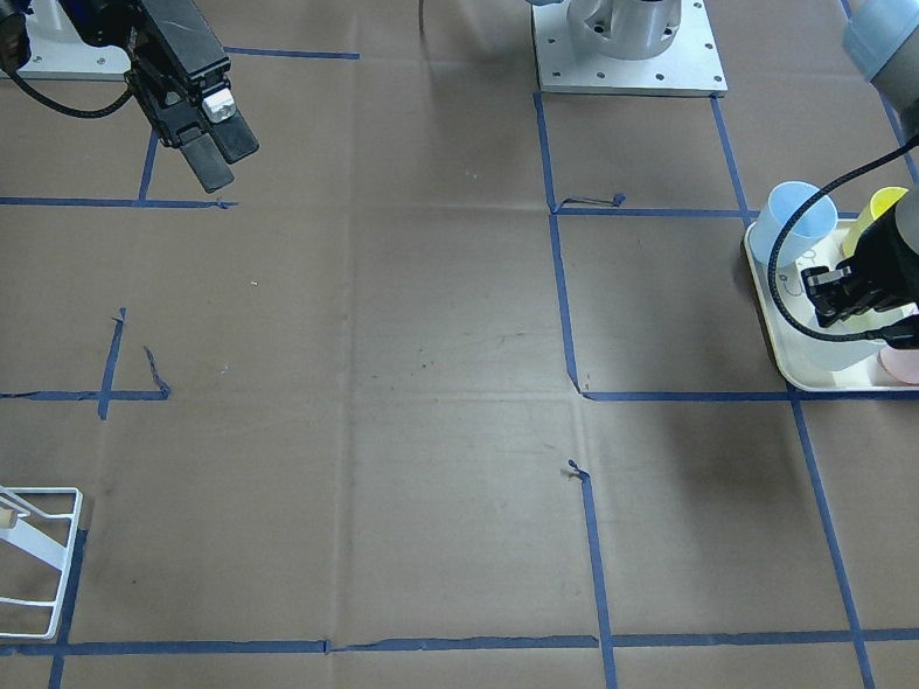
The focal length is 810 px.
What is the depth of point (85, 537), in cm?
76.6
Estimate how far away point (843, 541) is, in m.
0.802
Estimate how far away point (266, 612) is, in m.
0.744
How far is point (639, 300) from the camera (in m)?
0.927
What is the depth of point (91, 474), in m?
0.800
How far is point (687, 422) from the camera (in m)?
0.859
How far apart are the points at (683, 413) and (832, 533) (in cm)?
17.7
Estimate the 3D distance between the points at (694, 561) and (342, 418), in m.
0.371
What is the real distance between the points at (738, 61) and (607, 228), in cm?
35.4
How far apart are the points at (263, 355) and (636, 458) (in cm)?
40.4
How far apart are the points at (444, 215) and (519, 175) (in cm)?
11.2
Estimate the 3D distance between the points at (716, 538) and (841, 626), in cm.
13.1
